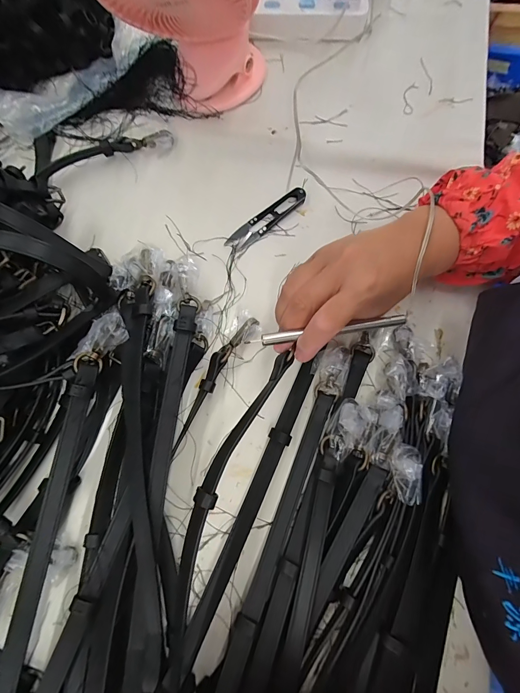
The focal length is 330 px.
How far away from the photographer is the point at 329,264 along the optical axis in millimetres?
255

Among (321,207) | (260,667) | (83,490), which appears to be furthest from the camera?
(321,207)

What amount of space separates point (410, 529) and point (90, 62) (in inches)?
23.48

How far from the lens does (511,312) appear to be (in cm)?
24.2

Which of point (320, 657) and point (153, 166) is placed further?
point (153, 166)

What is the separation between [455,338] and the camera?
0.335 meters

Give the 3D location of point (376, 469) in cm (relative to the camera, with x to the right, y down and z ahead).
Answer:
(10.0, 10.6, 28.9)

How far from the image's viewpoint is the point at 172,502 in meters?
0.306

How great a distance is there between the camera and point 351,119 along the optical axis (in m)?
0.385

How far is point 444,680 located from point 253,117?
1.839 feet

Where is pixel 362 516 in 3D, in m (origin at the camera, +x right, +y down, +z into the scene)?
(0.086, 0.143, 0.282)

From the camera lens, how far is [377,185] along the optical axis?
372 millimetres

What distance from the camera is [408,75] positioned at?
39.9cm

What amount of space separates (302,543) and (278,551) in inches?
0.92

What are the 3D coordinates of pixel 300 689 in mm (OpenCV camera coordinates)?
(31, 266, 260)

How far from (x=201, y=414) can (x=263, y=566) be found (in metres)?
0.141

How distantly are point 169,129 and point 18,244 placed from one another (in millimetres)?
229

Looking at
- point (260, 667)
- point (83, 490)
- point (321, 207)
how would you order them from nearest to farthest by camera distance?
point (260, 667), point (83, 490), point (321, 207)

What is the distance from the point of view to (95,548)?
27.4 centimetres

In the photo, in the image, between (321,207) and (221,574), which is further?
(321,207)

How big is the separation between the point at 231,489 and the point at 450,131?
45.8cm

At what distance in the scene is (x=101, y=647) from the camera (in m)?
0.256

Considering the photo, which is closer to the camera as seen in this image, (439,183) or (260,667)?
(260,667)
